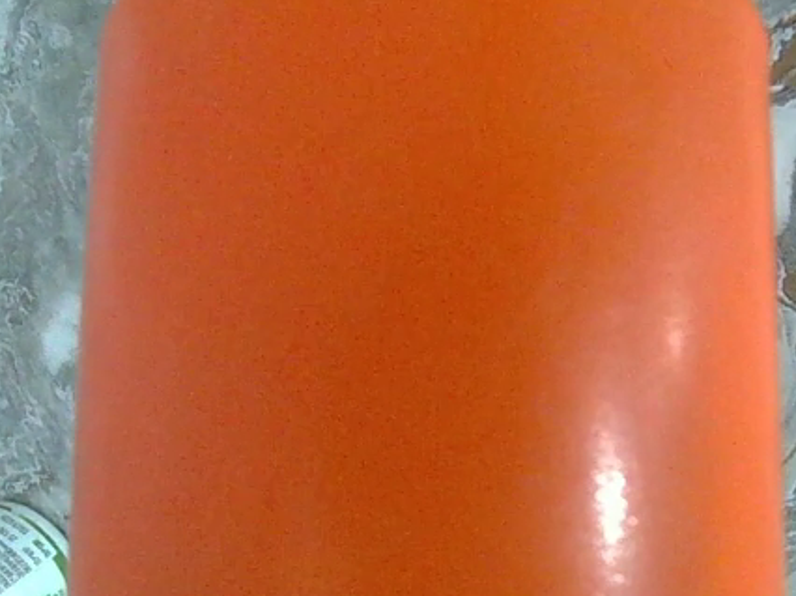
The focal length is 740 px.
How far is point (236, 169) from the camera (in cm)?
4.8
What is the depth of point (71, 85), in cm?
16.6
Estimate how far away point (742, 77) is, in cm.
5.4
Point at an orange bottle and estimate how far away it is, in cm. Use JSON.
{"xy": [423, 357], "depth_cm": 4.5}
